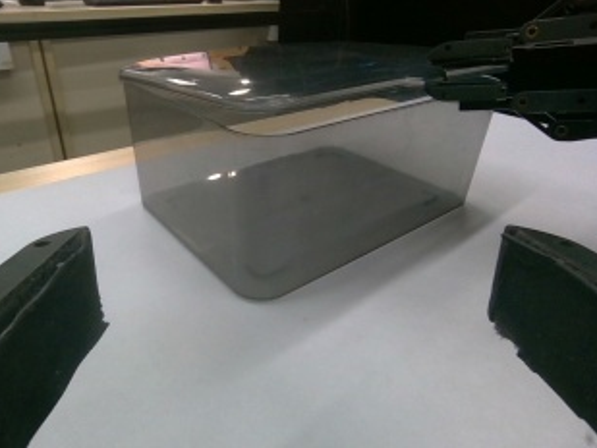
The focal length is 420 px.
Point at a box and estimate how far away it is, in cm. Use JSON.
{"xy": [304, 157], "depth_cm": 20.0}
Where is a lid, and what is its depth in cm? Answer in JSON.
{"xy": [271, 78], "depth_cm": 25.3}
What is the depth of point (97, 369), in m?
0.196
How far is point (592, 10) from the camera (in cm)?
19.6
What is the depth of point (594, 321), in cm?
6.8
